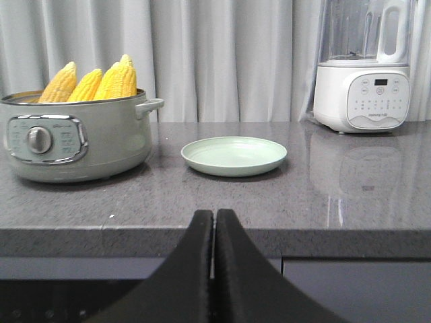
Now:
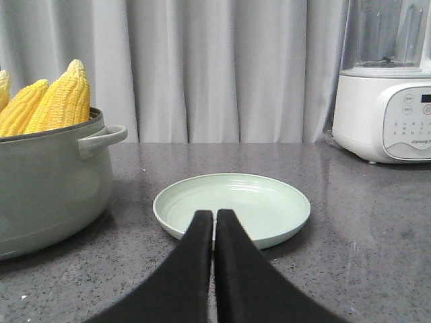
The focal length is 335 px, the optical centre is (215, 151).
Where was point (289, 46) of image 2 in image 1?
[278, 44]
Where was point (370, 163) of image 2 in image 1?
[339, 133]
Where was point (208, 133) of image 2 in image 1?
[214, 114]
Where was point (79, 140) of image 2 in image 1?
[135, 106]
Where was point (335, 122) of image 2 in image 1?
[314, 103]
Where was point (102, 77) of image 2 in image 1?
hidden
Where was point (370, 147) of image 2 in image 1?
[338, 120]
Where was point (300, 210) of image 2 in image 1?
[280, 155]
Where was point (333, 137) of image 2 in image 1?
[313, 116]
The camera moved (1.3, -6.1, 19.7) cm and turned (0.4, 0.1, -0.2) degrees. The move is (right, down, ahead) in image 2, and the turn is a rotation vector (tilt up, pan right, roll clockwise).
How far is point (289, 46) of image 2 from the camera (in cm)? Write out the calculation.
In image 1: (278, 44)
Lens distortion: small
With the camera's turn undone = (278, 44) rotated by (-0.4, -0.1, 0.2) degrees = (278, 47)
Shift in x = 278 − 289 = -11 px
Pixels from centre = 278 − 215 = 63 px
Depth = (focal length × move right − pixels from centre × move ahead) ÷ shift = (335 × 1.3 − 63 × 19.7) ÷ (-11) = (435.5 − 1241.1) ÷ (-11) = -805.6 ÷ (-11) = 73.2 cm
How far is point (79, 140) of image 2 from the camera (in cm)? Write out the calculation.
In image 1: (135, 106)
Lens distortion: small
With the camera's turn undone = (135, 106) rotated by (-0.4, -0.1, 0.2) degrees = (135, 108)
Shift in x = 135 − 79 = 56 px
Pixels from centre = 135 − 215 = -80 px
Depth = (focal length × move right − pixels from centre × move ahead) ÷ shift = (335 × 1.3 − (-80) × 19.7) ÷ 56 = (435.5 − (-1576)) ÷ 56 = 2011.5 ÷ 56 = 35.9 cm
